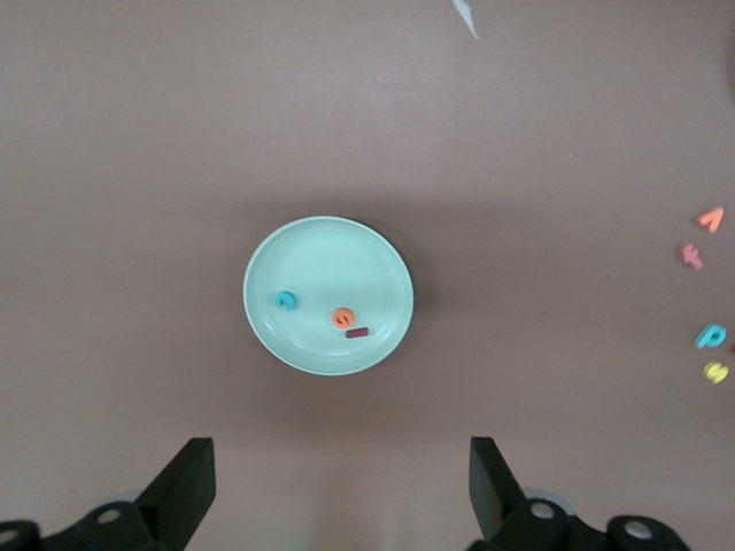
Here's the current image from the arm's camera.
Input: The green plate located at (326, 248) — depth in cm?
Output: 51.9 cm
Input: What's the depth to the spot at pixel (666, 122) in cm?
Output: 47.2 cm
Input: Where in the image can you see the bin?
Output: I don't see any bin in this image.
